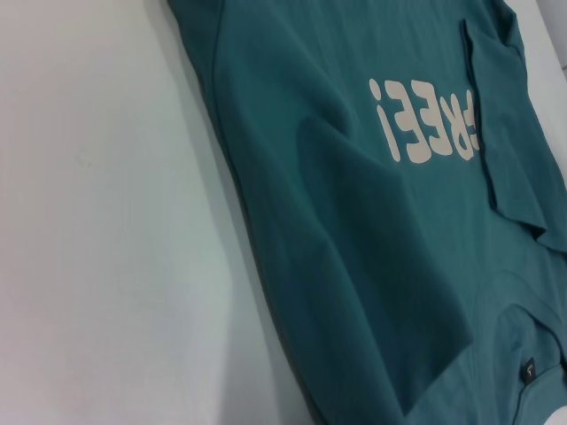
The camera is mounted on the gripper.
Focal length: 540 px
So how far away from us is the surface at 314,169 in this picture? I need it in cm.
Approx. 23.8 centimetres.
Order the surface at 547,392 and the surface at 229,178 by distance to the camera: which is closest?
The surface at 229,178.
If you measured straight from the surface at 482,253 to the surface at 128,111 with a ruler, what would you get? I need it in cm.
Approx. 26.6 centimetres.
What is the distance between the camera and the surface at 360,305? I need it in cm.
Approx. 21.0 centimetres.
